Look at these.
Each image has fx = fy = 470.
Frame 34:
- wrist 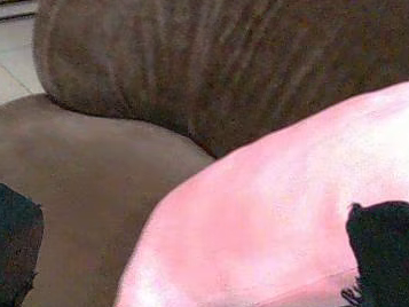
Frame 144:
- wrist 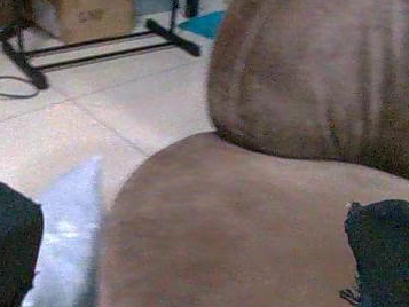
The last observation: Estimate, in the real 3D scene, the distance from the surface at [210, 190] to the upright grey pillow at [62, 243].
18 cm
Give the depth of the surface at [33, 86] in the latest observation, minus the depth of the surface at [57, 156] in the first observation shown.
83 cm
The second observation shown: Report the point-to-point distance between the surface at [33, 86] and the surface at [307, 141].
115 cm
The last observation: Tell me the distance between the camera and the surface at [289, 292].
43 cm
